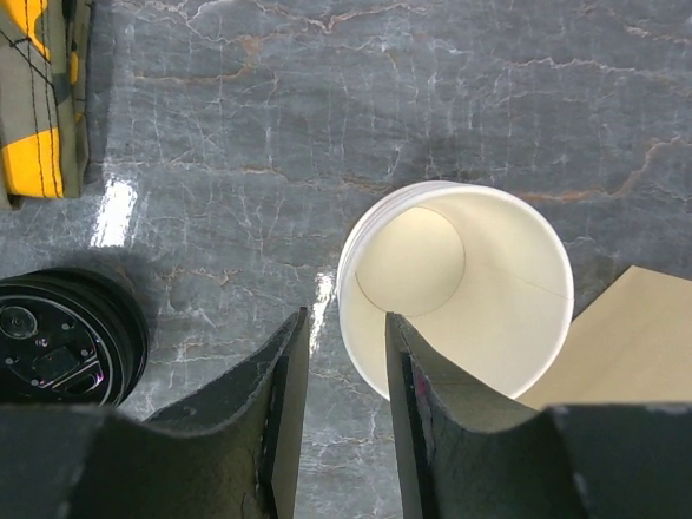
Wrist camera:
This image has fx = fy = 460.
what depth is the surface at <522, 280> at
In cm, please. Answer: It's 20.4 cm away.
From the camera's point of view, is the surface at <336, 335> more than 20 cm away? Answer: yep
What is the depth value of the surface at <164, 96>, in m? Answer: Maybe 0.264 m.
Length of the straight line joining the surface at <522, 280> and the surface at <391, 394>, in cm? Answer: That's roughly 10.1 cm.
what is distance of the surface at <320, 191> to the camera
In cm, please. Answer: Roughly 28.4 cm from the viewpoint.
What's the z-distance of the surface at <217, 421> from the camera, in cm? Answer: The camera is 7.0 cm from the surface at <217, 421>.
